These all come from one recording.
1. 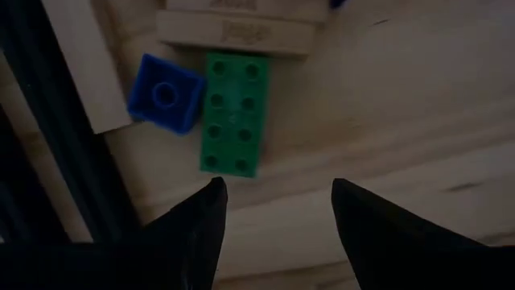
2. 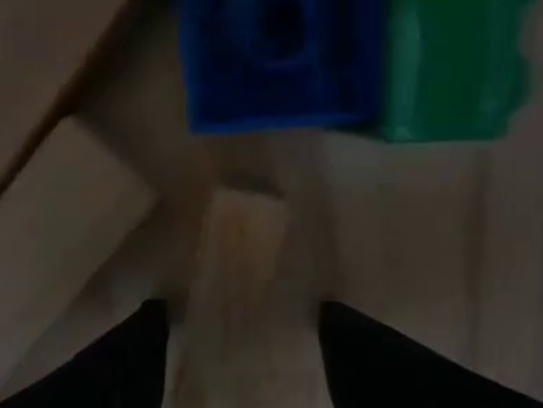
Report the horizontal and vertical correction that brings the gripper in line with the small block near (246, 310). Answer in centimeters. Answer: left 0.2, up 0.3
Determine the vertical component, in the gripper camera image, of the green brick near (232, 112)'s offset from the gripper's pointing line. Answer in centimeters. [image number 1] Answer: up 2.6
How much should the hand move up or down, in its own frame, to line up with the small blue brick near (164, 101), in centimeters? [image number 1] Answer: up 3.1
